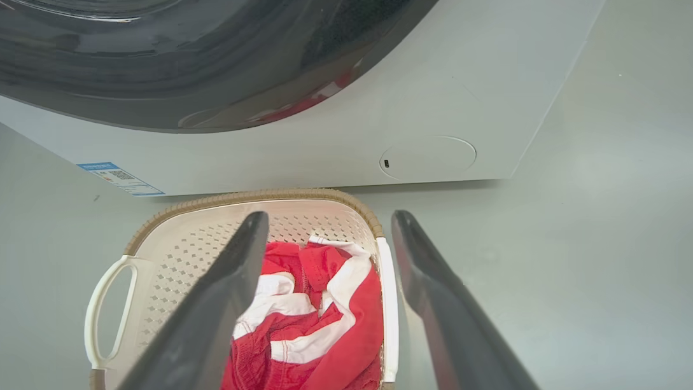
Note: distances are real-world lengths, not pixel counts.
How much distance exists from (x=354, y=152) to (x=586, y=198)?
295 mm

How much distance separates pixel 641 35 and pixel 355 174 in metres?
0.503

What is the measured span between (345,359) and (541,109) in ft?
0.980

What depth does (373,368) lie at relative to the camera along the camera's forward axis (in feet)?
0.942

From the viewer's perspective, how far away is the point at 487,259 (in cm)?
38.5

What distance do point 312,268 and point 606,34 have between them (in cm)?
58.3

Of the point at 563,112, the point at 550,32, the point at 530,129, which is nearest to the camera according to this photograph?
the point at 550,32

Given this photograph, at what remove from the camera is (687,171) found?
37.9 cm

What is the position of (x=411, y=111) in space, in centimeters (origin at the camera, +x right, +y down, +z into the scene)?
(6.3, -8.0, 31.2)

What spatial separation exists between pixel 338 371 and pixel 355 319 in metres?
0.051

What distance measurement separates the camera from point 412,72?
272mm

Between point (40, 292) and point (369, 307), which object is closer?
point (369, 307)

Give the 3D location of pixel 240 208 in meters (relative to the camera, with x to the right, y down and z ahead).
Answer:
(-0.120, 0.015, 0.356)

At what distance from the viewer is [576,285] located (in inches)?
13.59

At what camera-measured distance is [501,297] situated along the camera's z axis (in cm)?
35.9

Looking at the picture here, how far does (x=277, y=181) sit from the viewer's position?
0.440 meters

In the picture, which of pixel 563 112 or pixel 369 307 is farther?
pixel 563 112

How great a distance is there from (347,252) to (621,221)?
0.327 metres

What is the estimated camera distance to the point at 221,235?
1.286 ft

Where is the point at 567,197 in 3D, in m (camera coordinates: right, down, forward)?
(0.279, 0.003, 0.398)

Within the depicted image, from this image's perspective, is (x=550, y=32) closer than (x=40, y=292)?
Yes

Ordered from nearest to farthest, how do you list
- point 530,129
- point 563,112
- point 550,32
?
point 550,32
point 530,129
point 563,112

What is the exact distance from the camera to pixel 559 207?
0.395 m
